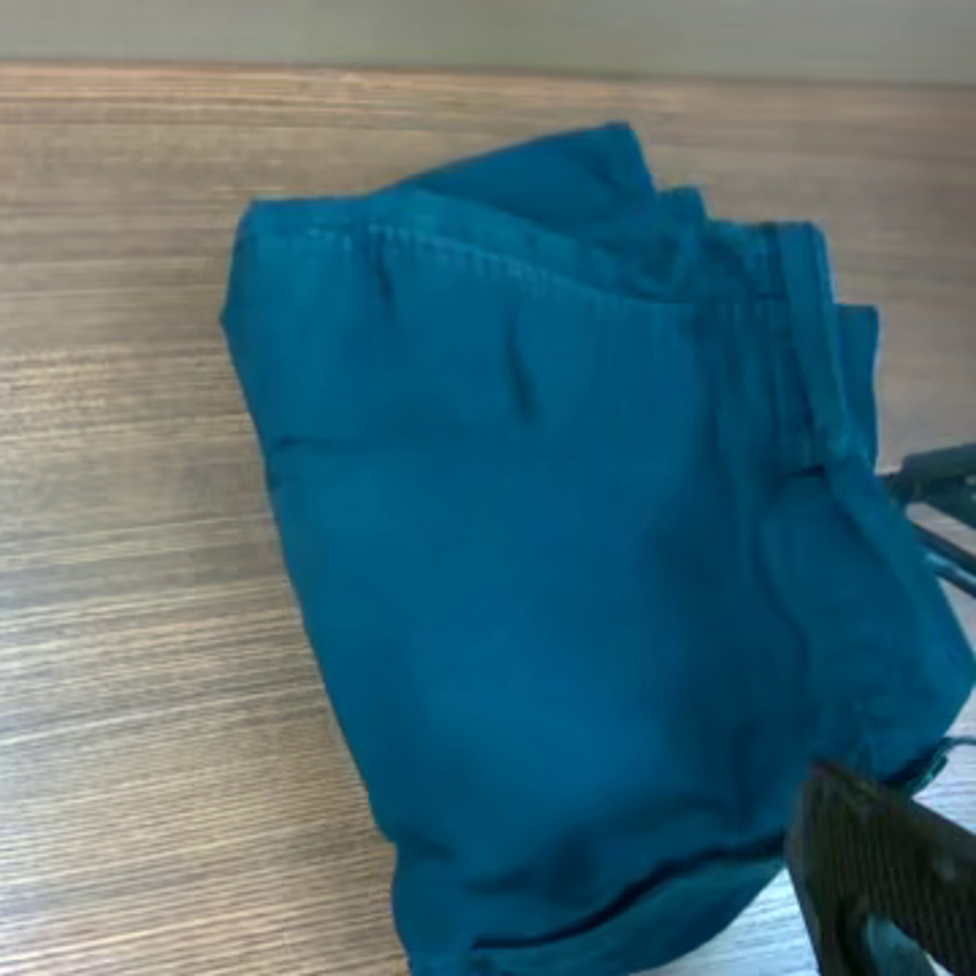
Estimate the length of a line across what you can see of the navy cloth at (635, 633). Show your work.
Real size ≈ 32.5 cm
Endpoints: (498, 151), (720, 928)
Apparent size = √((720 − 498)² + (928 − 151)²) = 808 px
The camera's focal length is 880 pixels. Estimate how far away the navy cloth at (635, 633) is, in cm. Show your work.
Distance = focal length × real size / apparent size = 880 × 32.5 / 808 = 35.4 cm
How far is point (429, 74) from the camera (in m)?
0.41
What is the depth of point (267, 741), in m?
0.32
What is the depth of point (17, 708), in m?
0.30
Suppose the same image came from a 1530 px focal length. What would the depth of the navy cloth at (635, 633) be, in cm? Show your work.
Distance = focal length × real size / apparent size = 1530 × 32.5 / 808 = 61.5 cm
